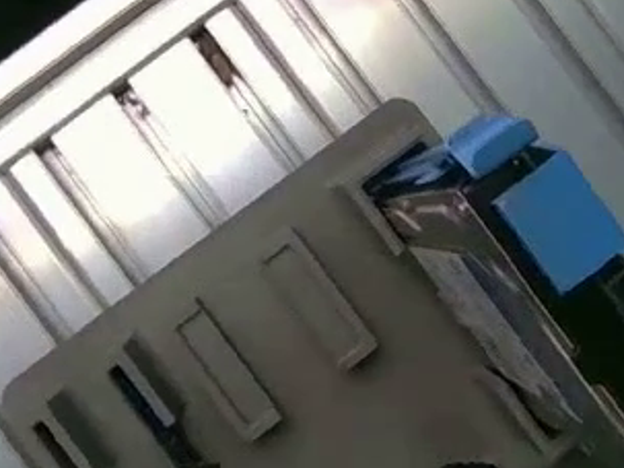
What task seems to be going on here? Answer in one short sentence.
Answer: A flat, box-like part seems to be being put into or taken out of a slot in a grey panel.
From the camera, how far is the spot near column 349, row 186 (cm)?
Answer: 29.7
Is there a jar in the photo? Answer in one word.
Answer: No
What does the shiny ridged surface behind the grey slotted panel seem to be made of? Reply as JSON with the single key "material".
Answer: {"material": "metal"}
